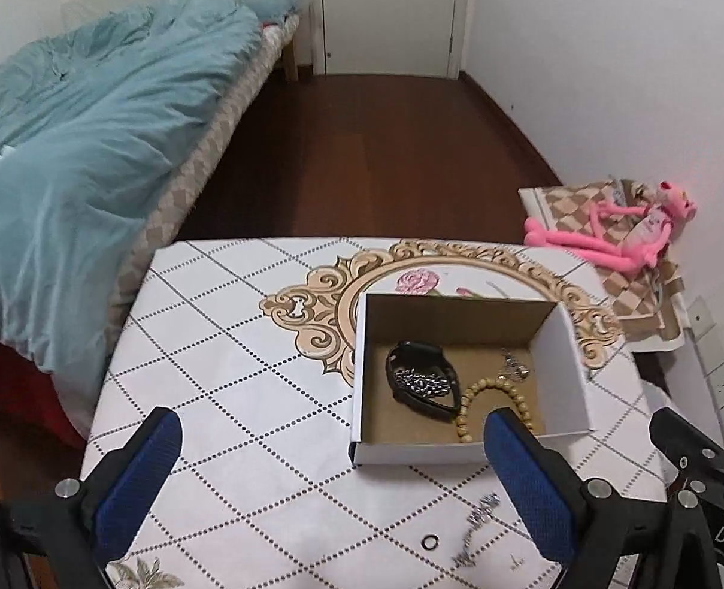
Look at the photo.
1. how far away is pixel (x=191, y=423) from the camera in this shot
0.9 feet
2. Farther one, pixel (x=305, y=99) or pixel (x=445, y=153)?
pixel (x=305, y=99)
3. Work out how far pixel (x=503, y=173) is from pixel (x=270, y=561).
4.9 feet
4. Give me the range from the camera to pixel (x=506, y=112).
5.2 feet
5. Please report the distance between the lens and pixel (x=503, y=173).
4.5 feet
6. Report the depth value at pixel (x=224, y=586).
0.6 feet
